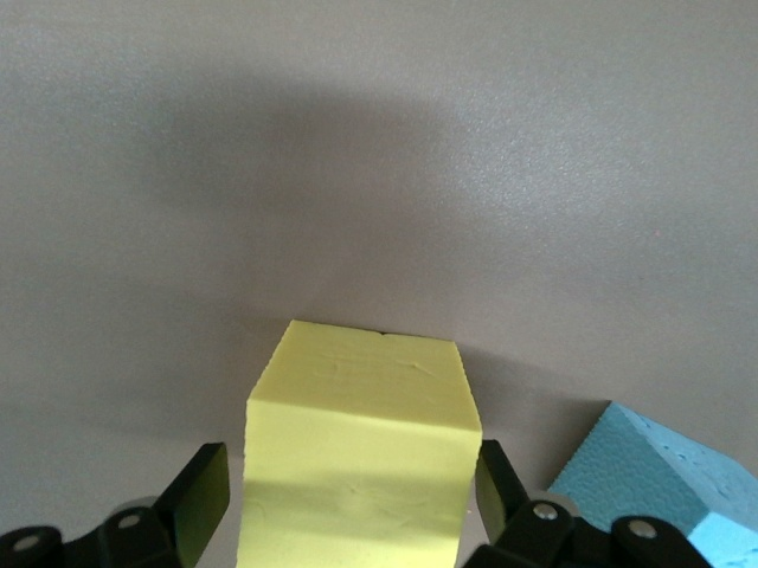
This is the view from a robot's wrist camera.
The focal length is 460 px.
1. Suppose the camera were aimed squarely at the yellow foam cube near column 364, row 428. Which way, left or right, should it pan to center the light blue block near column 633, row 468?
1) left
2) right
2
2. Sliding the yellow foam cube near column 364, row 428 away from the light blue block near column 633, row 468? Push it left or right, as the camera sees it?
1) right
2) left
2
